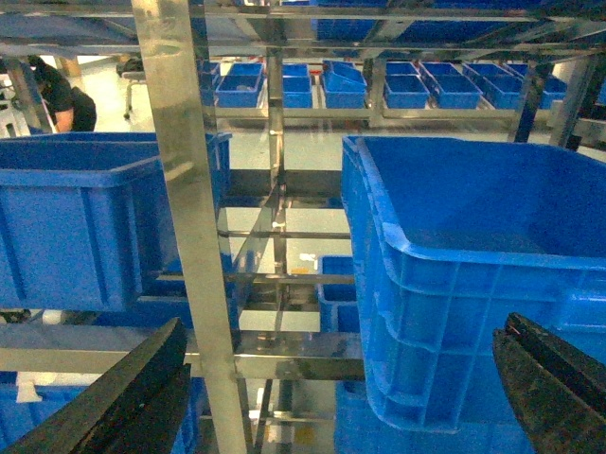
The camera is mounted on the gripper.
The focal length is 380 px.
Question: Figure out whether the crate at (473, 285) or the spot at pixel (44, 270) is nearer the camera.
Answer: the crate at (473, 285)

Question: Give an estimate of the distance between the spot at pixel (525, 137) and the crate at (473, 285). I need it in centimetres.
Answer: 90 centimeters

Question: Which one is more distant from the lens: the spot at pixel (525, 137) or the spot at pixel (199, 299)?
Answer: the spot at pixel (525, 137)

